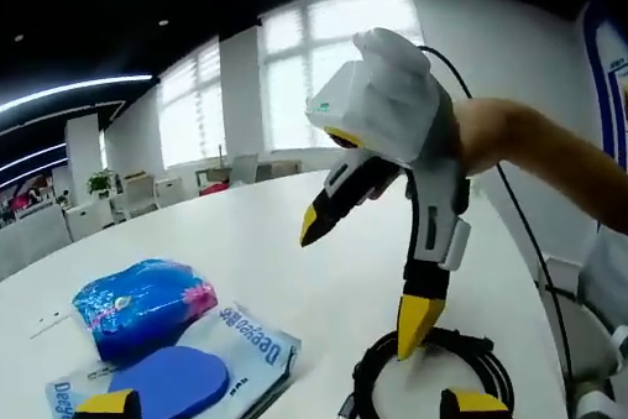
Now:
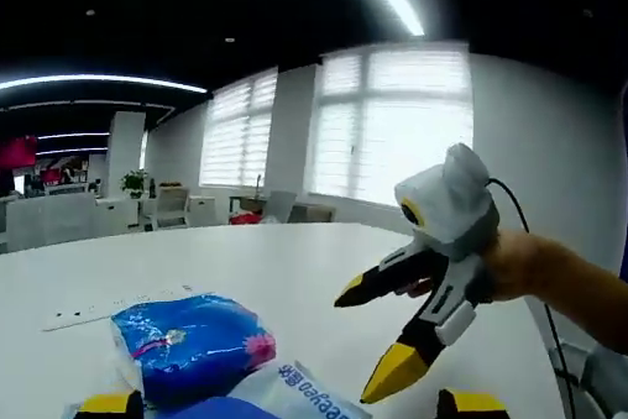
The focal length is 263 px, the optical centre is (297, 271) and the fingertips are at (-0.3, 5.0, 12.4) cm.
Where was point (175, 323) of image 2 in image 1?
[121, 291]
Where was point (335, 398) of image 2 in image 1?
[268, 329]
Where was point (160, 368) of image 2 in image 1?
[108, 331]
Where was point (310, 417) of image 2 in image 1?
[246, 351]
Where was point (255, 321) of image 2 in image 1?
[190, 273]
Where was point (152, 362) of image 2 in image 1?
[102, 327]
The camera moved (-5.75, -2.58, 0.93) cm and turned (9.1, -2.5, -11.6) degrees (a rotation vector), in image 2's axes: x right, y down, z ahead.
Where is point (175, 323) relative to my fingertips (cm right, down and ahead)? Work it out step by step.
Same point in image 1: (121, 291)
Lens distortion: too large to triangulate
Depth: about 20.7 cm
Right of the camera: about -10.5 cm
Down from the camera: about 4.5 cm
From the fingertips = (right, down, depth) - fingertips = (-10.5, 4.5, 20.7) - (-0.3, 5.0, 12.4) = (-10.2, -0.5, 8.3) cm
If I closed now, would that point be between the fingertips? no
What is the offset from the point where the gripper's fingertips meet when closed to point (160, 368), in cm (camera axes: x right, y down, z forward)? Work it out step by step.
Same point in image 1: (108, 331)
Lens distortion: too large to triangulate
Depth: about 15.9 cm
Right of the camera: about -9.7 cm
Down from the camera: about 6.9 cm
From the fingertips = (right, down, depth) - fingertips = (-9.7, 6.9, 15.9) - (-0.3, 5.0, 12.4) = (-9.4, 1.9, 3.5) cm
If I closed now, would that point be between the fingertips? no
